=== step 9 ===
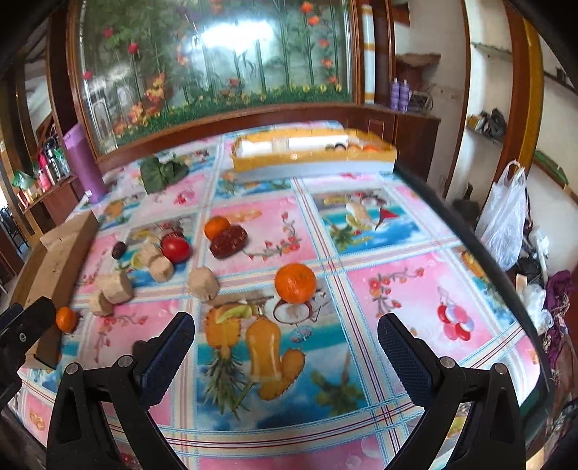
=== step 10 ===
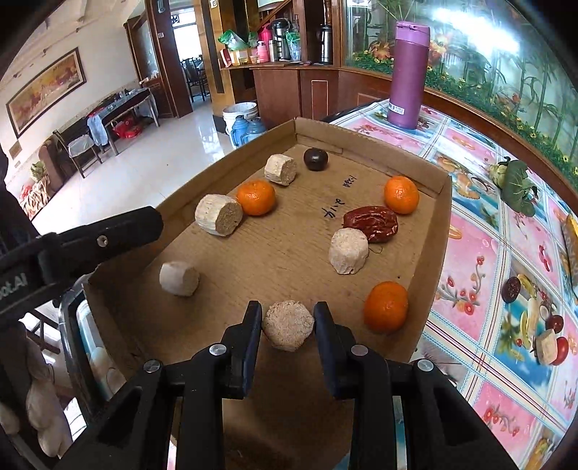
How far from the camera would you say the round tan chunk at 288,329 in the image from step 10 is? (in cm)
10.7 cm from the camera.
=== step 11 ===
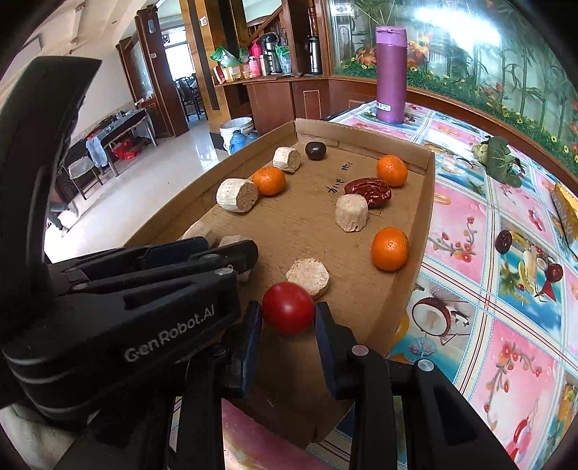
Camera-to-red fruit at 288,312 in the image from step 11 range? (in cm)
That's 11.1 cm.
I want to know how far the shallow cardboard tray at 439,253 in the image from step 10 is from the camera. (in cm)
Maybe 12.7 cm.
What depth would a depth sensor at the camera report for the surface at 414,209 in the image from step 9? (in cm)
Roughly 28.3 cm from the viewpoint.
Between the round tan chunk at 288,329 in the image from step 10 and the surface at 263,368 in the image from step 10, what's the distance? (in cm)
Roughly 3.9 cm in a straight line.
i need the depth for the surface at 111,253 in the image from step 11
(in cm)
Looks like 10.3 cm.
